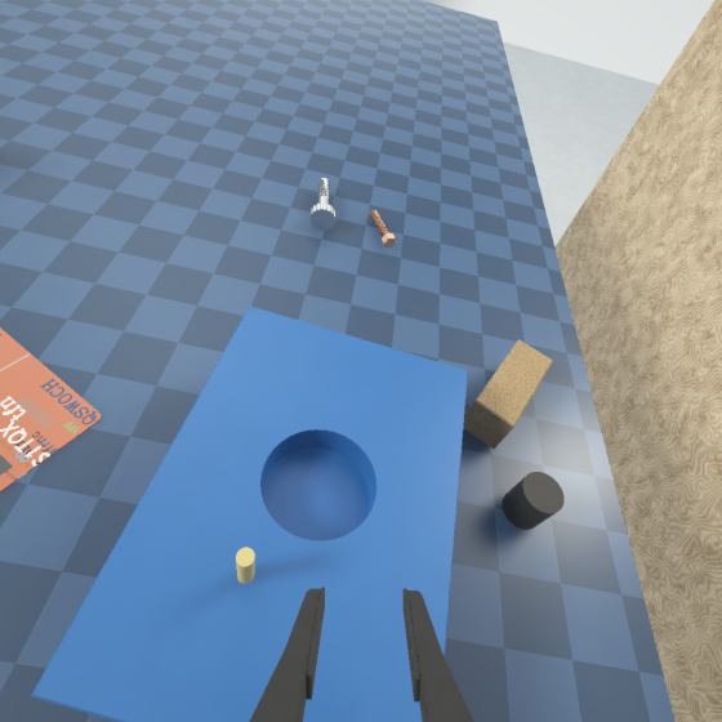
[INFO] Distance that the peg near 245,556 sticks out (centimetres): 2.1
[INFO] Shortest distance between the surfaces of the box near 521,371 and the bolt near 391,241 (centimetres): 12.3
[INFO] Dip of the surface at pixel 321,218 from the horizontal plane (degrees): 90
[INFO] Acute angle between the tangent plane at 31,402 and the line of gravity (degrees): 90
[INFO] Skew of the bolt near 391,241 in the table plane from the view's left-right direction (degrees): 71
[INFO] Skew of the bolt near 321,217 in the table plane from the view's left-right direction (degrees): 88
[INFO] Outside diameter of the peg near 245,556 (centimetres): 0.5
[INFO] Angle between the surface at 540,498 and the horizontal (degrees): 0
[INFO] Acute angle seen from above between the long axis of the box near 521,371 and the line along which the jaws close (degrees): 55
